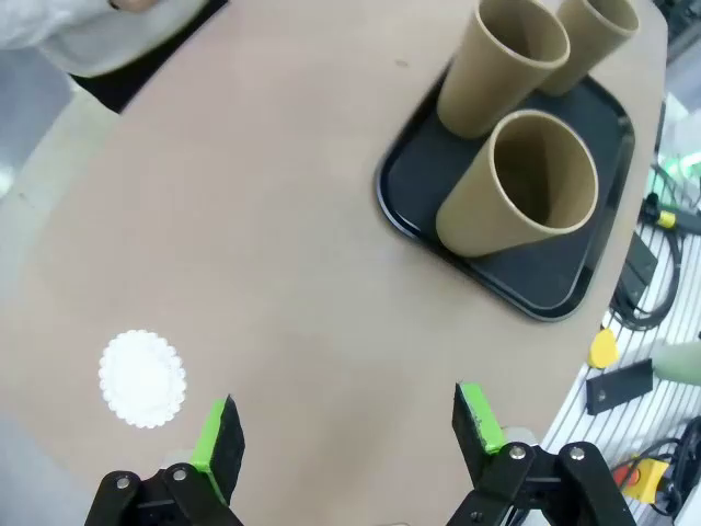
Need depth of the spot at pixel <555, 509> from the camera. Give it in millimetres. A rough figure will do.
84 mm
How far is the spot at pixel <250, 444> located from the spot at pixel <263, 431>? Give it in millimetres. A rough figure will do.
19 mm
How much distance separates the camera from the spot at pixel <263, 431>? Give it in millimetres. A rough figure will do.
343 mm
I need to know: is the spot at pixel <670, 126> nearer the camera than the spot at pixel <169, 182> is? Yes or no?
no
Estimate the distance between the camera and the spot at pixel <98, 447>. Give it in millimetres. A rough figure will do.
324 mm
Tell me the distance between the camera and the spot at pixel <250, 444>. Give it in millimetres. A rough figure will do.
340 mm
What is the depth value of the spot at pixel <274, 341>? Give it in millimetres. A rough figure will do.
357 mm
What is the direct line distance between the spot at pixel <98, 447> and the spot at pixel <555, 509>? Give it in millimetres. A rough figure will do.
414 mm
